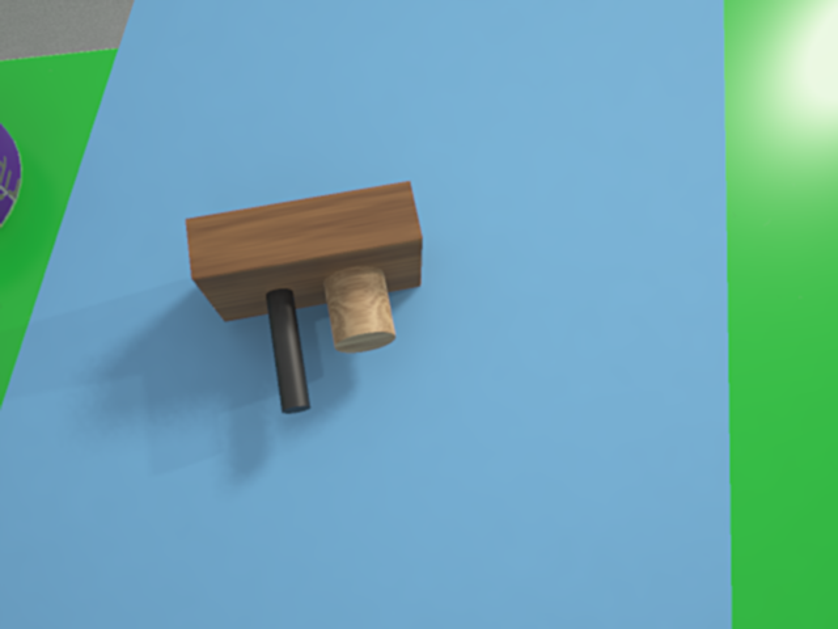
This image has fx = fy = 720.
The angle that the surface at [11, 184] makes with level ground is 90°.
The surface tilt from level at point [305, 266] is 89°.
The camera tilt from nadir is 19°.
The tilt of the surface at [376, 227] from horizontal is 0°.
